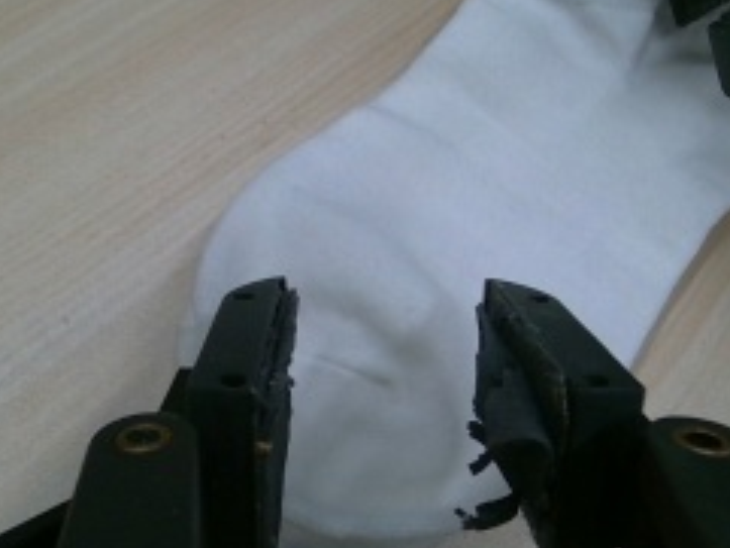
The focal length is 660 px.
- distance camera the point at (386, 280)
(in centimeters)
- Seen from the camera, the point at (386, 280) lies at a depth of 11.9 cm.
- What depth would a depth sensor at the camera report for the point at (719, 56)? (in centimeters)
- Relative to the camera, the point at (719, 56) sits at a depth of 15.3 cm.
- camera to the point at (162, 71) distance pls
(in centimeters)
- Measured from the camera, the point at (162, 71) is 16.1 cm away.
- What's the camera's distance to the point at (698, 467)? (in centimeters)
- From where the picture was taken, the point at (698, 467) is about 6.4 cm away.
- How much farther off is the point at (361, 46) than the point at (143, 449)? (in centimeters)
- How much farther the point at (361, 46) is than the point at (143, 449) from the camera: 11.4 cm.
